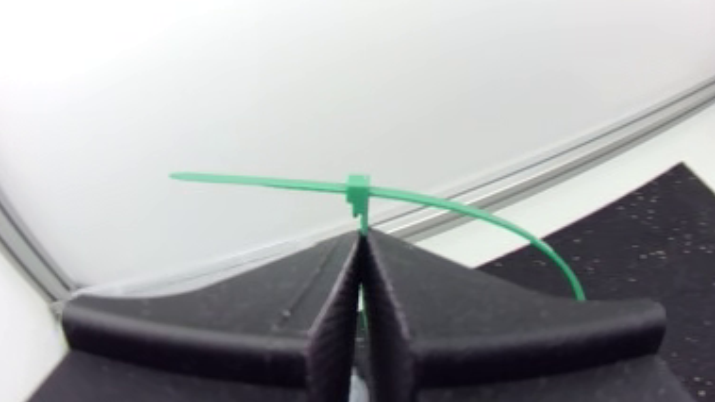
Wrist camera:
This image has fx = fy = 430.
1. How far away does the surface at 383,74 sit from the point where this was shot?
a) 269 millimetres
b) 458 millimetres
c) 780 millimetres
b)
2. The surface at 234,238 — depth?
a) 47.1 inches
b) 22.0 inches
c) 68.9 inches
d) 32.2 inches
b)
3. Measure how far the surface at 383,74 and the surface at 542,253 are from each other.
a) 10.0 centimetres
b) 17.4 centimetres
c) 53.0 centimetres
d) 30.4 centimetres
d)
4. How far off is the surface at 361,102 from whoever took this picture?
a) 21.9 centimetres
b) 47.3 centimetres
b)
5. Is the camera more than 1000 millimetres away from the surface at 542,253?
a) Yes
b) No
b)
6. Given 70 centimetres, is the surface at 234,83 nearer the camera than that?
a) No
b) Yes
b)
